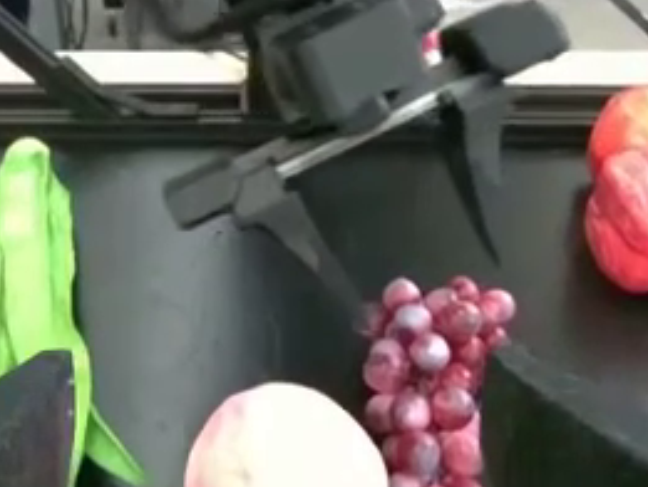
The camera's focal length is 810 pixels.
<question>Give me the depth of the spot at pixel [284, 26]. (Unit: m)</question>
<answer>0.327</answer>
<question>Could you estimate how far the spot at pixel [453, 272] is from the camera? (Unit: m)</question>
<answer>0.486</answer>
<question>What's the straight distance from the spot at pixel [358, 448] over to the spot at pixel [453, 272]? (Unit: m)</question>
<answer>0.205</answer>
<question>Camera distance of the spot at pixel [378, 90]? (Unit: m)</question>
<answer>0.298</answer>
